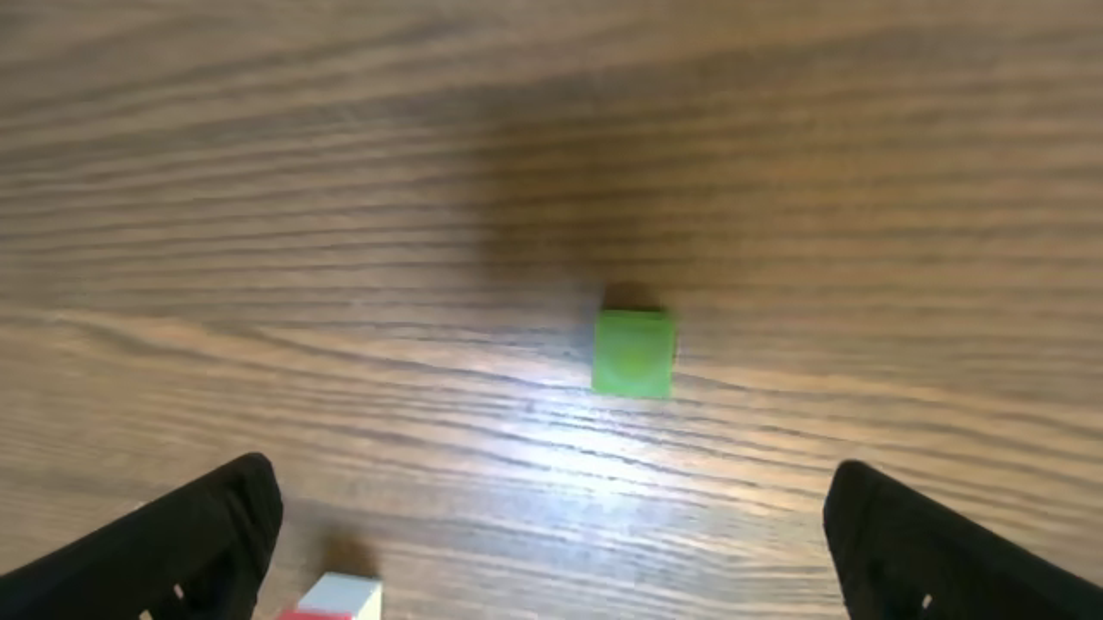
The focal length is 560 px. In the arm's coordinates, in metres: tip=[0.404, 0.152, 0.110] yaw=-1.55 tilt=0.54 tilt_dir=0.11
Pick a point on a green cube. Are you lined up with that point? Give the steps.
Green cube: pixel (633, 334)
Going straight down, the gripper lands at: (592, 379)
Error right in the picture ≈ 0.014 m
Error up in the picture ≈ 0.017 m
Picture right, in the arm's axes = (cos(yaw), sin(yaw)) = (cos(-1.55), sin(-1.55)) = (0.021, -1.000)
Picture up, in the arm's axes = (-sin(yaw), cos(yaw)) = (1.000, 0.021)
Move = error right · picture right + error up · picture up = 0.014 · (0.021, -1.000) + 0.017 · (1.000, 0.021) = (0.017, -0.014) m
Goal = tip + move = (0.404, 0.152) + (0.017, -0.014) = (0.421, 0.138) m
Length of the move = √(0.017² + (-0.014)²) = 0.022 m
Lined up (within 0.02 m)? 0.022 ≥ 0.02, so no
